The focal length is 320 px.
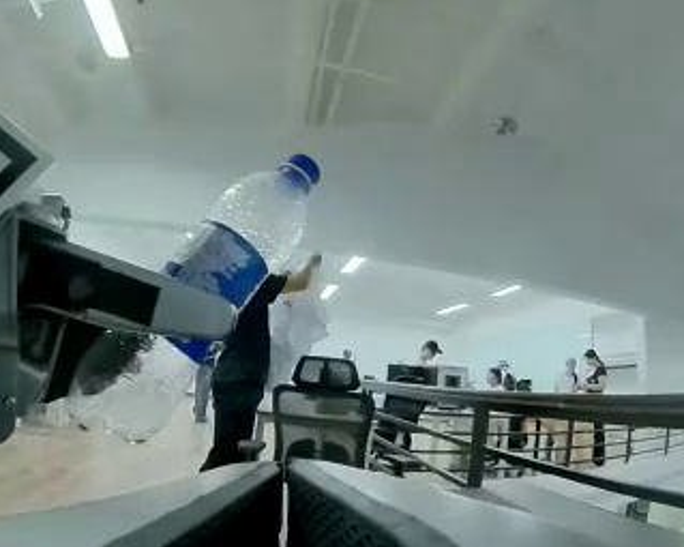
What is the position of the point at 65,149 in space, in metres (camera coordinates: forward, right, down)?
(2.660, -2.918, -1.432)

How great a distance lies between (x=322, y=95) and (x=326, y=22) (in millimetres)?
713

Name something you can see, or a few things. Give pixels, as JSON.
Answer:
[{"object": "bottle", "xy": [228, 262]}]

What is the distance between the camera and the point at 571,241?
365.6 cm

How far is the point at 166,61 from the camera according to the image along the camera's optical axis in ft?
7.591

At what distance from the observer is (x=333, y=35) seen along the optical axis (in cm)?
228.6

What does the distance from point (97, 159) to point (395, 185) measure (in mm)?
3132

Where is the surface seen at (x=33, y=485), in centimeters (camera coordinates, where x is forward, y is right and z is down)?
(126.3, -194.6, 137.6)

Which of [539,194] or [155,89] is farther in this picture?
[539,194]

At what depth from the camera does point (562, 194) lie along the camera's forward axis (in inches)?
141.65

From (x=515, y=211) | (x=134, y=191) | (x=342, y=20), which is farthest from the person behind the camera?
(x=515, y=211)

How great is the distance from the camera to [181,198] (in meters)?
2.869

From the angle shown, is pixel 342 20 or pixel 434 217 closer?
pixel 342 20

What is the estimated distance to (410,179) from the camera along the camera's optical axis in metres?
3.391

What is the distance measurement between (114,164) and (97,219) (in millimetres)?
627

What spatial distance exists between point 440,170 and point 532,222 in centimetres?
124.0

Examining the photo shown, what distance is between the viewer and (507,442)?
3.228 m

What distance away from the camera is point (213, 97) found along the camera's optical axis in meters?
2.735
